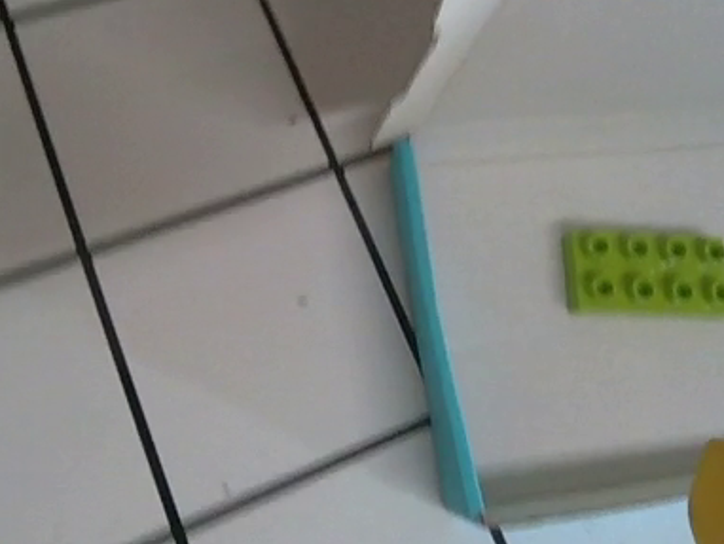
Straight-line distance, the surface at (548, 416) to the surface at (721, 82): 13.6 centimeters.
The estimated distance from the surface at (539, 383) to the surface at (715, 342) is 7.7 centimeters.
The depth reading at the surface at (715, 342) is 30.7 centimeters.
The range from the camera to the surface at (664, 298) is 29.6 centimeters.
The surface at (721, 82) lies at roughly 27.3 centimeters from the camera.
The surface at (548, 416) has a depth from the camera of 28.5 centimeters.
